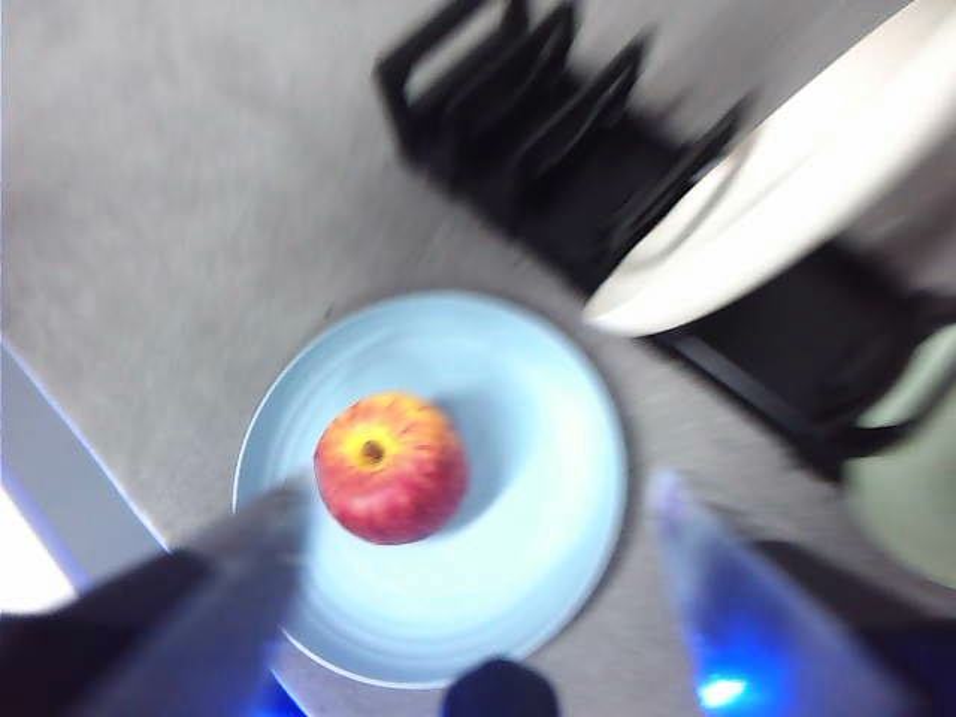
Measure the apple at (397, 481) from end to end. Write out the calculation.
Physical size ≈ 7.1 cm
Opposite edges: (357, 401), (425, 536)
Size in pixels = √((425 − 357)² + (536 − 401)²) = 151 px
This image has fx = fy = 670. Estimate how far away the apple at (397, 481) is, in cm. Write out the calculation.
Depth = focal length × physical size / size in pixels = 670 × 7.1 / 151 = 31.5 cm
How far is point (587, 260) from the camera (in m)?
0.383
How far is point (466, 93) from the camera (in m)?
0.382
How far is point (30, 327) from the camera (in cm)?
43.0
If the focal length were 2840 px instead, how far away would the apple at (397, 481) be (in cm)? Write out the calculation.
Depth = focal length × physical size / size in pixels = 2840 × 7.1 / 151 = 133.5 cm
